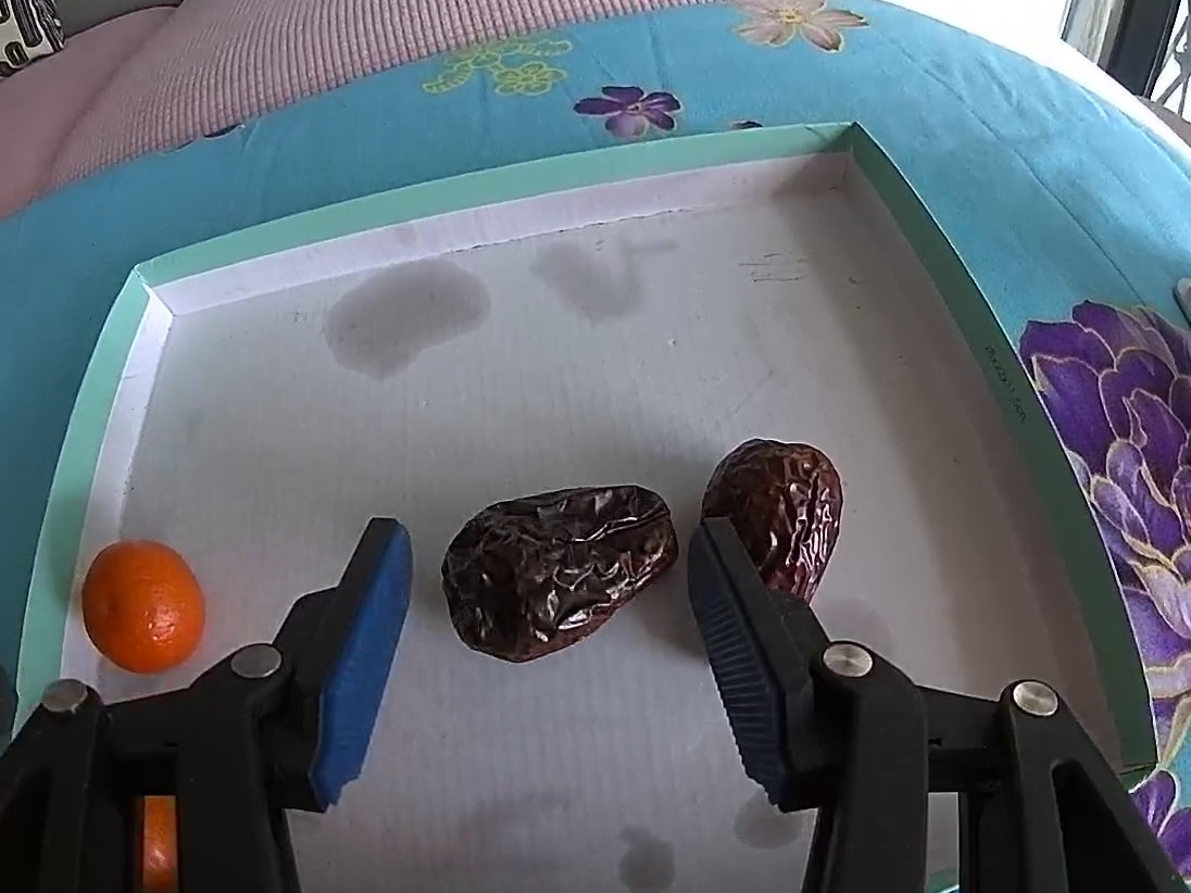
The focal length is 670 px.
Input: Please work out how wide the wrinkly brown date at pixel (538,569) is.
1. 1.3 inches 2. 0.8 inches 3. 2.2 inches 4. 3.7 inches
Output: 1. 1.3 inches
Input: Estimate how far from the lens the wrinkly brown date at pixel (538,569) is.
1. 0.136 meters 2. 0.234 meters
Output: 1. 0.136 meters
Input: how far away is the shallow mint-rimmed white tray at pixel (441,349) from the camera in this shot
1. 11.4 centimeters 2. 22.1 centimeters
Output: 2. 22.1 centimeters
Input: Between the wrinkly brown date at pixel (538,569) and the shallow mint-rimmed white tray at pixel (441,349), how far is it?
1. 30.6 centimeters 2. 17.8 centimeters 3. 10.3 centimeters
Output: 3. 10.3 centimeters
